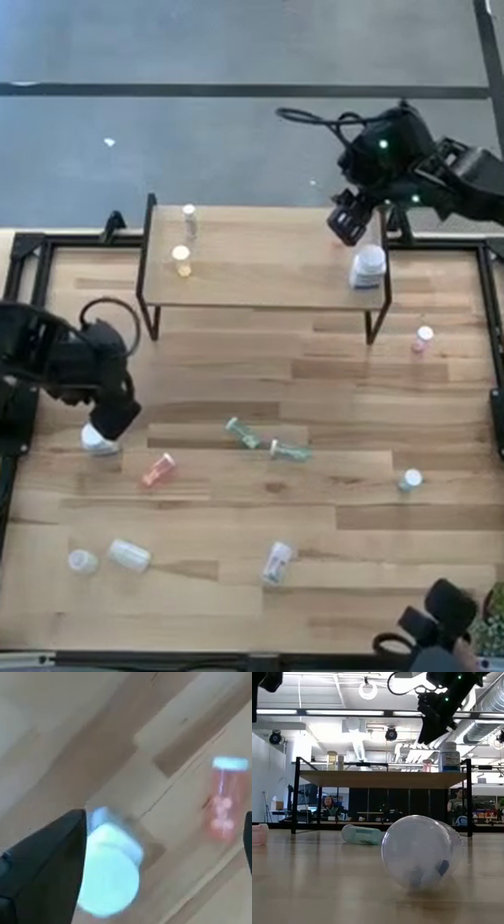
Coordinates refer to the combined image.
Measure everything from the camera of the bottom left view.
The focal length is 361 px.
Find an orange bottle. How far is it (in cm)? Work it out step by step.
Location: (223, 795)
Edge pixels: (210, 796), (242, 800)
Apparent size = √((242 − 210)² + (800 − 796)²) = 32 px
Actual size ≈ 2.7 cm
Distance = focal length × actual size ÷ apparent size = 361 × 2.7 ÷ 32 = 30.5 cm
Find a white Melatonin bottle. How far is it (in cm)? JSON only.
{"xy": [108, 868], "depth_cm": 19.9}
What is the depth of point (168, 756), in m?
0.284
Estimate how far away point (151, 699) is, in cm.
27.8
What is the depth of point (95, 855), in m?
0.198
